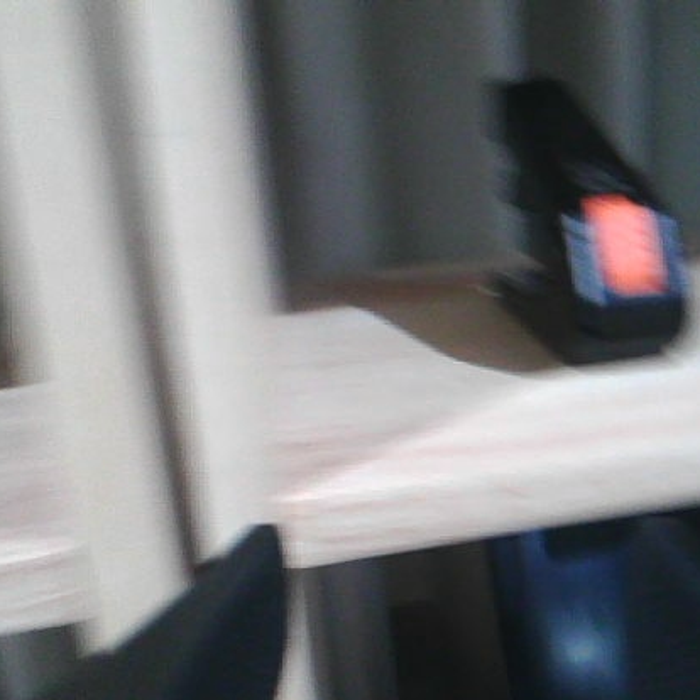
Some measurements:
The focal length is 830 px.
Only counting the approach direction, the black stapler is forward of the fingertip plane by 5.8 inches.
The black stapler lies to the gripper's right.
